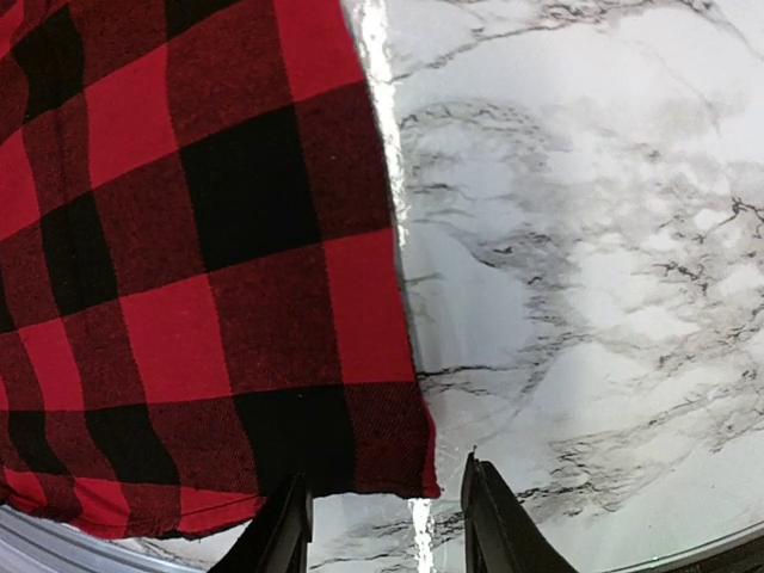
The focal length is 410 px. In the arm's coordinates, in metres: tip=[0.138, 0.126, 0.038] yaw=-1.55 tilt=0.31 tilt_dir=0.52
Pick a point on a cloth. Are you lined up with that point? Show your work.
Cloth: pixel (205, 346)
Going straight down, the gripper lands at: (389, 436)
Gap right in the picture ~ -0.058 m
Gap up in the picture ~ 0.026 m
Picture right, in the arm's axes = (cos(yaw), sin(yaw)) = (cos(-1.55), sin(-1.55)) = (0.021, -1.000)
Picture up, in the arm's axes = (-sin(yaw), cos(yaw)) = (1.000, 0.021)
Move = gap right * picture right + gap up * picture up = -0.058 * (0.021, -1.000) + 0.026 * (1.000, 0.021) = (0.025, 0.059) m
Goal = tip + move = (0.138, 0.126) + (0.025, 0.059) = (0.163, 0.185) m
Length of the move = sqrt(0.025**2 + 0.059**2) = 0.064 m
Lined up (within 0.02 m)? 0.064 >= 0.02, so no
